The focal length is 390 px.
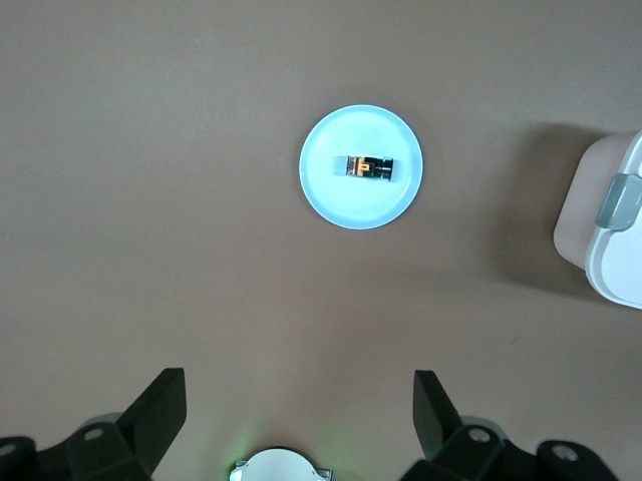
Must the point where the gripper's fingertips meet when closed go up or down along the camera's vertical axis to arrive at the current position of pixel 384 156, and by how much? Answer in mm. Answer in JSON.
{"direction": "up", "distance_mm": 196}

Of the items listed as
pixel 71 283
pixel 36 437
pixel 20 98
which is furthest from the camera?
pixel 36 437

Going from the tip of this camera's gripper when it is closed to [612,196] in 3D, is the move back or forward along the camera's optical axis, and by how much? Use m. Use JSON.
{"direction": "forward", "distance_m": 0.287}

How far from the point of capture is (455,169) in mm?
596

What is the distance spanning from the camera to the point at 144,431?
0.12m

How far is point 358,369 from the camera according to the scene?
68.1cm

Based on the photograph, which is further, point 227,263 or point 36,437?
point 36,437

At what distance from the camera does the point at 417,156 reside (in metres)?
0.58

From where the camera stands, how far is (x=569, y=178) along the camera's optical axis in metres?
0.59

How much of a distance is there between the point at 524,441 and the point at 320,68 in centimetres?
73.3

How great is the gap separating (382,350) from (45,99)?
2.209ft

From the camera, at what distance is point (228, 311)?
2.181 feet

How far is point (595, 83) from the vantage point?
56.0 cm

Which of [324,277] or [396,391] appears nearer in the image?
[324,277]

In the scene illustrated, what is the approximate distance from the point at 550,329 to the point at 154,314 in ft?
2.21

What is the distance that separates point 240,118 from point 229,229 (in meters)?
0.17

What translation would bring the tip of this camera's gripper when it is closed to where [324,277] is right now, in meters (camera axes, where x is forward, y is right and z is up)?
(0.480, 0.011, 0.009)

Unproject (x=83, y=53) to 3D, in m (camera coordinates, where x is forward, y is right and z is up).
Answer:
(0.577, -0.360, 0.287)

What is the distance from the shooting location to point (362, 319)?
65.9 centimetres

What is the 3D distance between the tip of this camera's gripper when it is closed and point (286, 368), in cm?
54.8

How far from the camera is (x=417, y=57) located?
0.56 meters

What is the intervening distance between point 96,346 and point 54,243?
195 millimetres

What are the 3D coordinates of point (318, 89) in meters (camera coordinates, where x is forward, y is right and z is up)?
(0.577, -0.008, 0.231)

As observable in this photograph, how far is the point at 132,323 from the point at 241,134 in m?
0.38

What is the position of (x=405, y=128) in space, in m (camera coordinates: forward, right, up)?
(0.572, 0.120, 0.171)

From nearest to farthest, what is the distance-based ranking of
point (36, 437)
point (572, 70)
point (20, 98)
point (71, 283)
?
point (572, 70) → point (20, 98) → point (71, 283) → point (36, 437)
